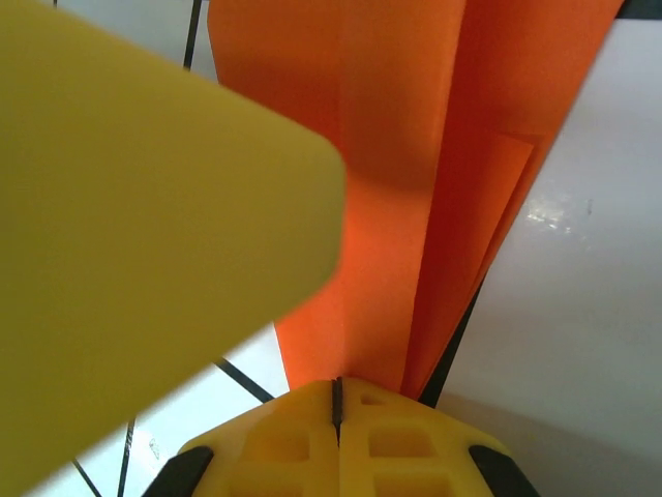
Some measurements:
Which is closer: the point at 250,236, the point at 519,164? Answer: the point at 250,236
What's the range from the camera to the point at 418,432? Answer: 6.9 centimetres
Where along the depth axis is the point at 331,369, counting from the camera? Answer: 9.3 centimetres
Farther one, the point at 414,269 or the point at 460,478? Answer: the point at 414,269
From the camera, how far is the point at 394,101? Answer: 7.8 centimetres
